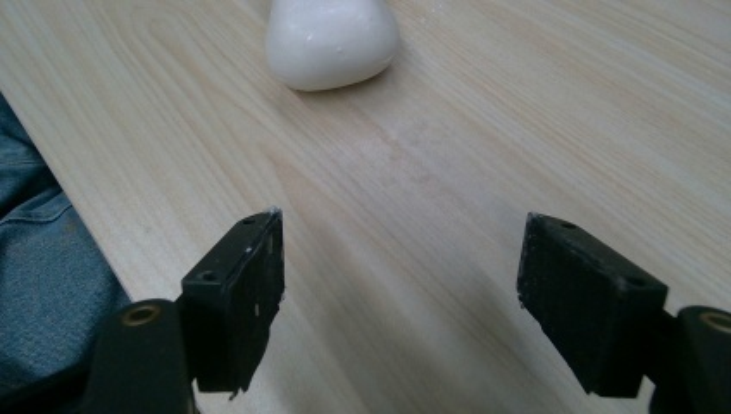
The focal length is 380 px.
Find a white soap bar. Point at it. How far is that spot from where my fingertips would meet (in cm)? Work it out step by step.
Where the fingertips would meet: at (394, 228), depth ≈ 11.2 cm
White soap bar: at (331, 37), depth ≈ 13.3 cm
Ahead = object depth − fingertip depth = 13.3 − 11.2 = 2.1 cm
Right of the fingertips ≈ -2.1 cm
Down from the fingertips ≈ -6.7 cm
Straight-line distance = √(ahead² + right² + down²) = √(2.1² + (-2.1)² + (-6.7)²) = 7.3 cm
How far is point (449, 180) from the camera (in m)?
0.14
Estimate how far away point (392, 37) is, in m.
0.14
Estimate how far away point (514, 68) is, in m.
0.15
